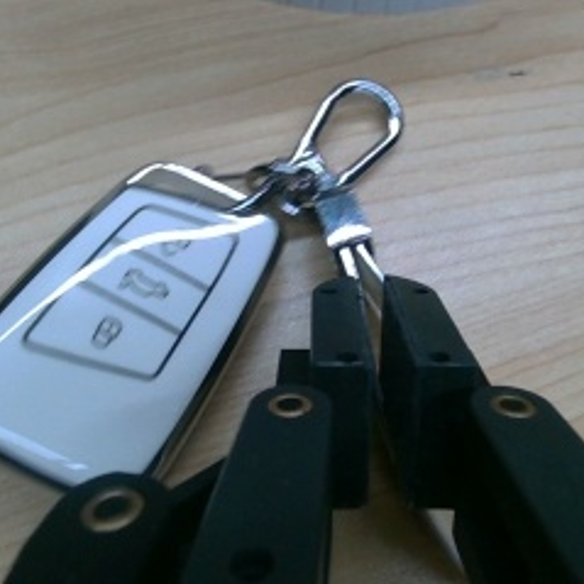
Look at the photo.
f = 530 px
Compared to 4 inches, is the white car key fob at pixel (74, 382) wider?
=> No
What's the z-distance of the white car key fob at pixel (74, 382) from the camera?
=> Approx. 3.7 inches
